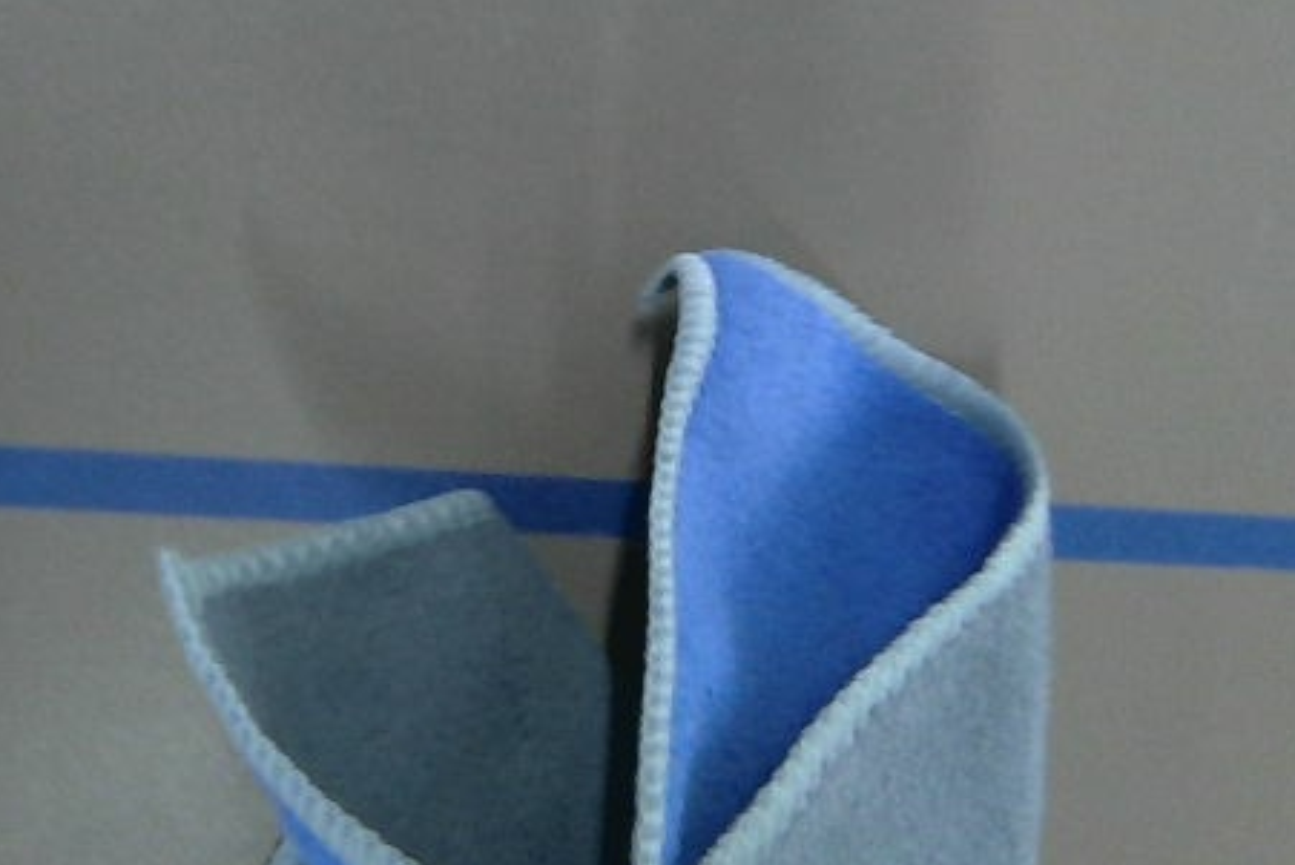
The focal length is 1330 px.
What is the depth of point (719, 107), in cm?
22.4
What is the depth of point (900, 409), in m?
0.219
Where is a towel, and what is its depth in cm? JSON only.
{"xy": [837, 708], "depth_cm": 18.6}
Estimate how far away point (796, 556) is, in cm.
20.3
